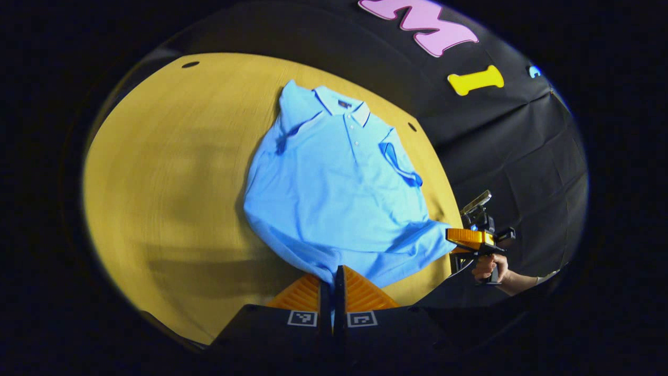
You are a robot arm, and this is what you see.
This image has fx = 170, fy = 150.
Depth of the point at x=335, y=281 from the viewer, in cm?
Around 11.3cm

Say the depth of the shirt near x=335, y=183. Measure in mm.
Around 251mm

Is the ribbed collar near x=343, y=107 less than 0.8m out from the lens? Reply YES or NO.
YES

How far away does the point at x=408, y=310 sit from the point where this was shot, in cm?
Around 5.9cm

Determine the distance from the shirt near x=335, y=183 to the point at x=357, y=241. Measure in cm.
Around 10.1cm

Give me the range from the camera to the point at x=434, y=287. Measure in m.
Around 0.274m

